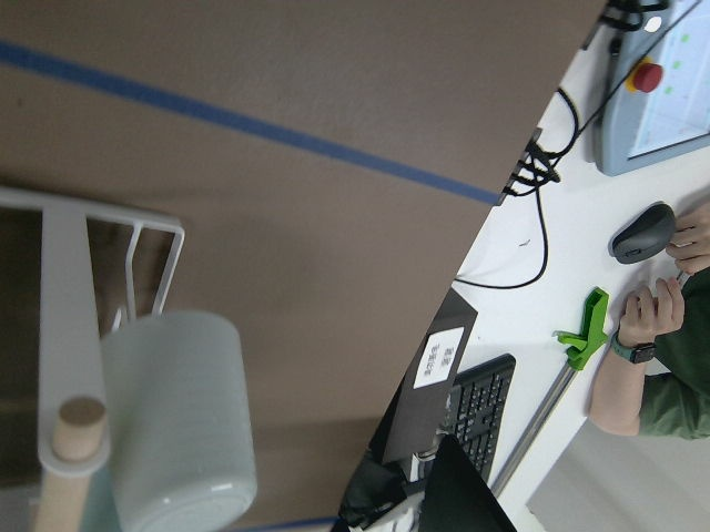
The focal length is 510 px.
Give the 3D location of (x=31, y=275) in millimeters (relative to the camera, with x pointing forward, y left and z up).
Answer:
(293, 186, -6)

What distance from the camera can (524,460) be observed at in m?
1.027

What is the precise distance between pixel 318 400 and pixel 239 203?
22.3cm

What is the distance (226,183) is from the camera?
31.9 centimetres

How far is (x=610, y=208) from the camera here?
0.704 meters

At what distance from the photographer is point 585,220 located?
691 millimetres

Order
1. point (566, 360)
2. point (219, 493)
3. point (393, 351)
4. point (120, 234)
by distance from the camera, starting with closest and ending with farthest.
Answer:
point (219, 493), point (120, 234), point (393, 351), point (566, 360)

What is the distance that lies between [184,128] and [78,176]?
0.063 m

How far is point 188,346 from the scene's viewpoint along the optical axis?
0.236 m

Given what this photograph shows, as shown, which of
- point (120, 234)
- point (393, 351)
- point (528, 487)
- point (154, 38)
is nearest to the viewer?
point (154, 38)

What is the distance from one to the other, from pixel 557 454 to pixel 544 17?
0.986 metres

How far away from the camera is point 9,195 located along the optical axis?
0.263 meters

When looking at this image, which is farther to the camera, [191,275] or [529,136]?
[529,136]

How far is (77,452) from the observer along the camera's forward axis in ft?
0.506

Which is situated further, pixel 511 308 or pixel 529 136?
pixel 511 308

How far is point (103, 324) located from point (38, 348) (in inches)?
1.57

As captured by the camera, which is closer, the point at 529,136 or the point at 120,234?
the point at 120,234

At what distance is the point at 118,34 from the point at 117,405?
0.176 m

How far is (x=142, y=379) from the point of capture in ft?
0.728

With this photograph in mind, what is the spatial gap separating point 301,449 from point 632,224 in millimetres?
571

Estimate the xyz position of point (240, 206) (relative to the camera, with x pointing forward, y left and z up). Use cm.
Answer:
(33.1, 7.5, 3.7)

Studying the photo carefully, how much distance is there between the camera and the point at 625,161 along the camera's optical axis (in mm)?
606

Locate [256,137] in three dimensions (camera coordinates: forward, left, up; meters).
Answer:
(0.312, 0.060, 0.077)
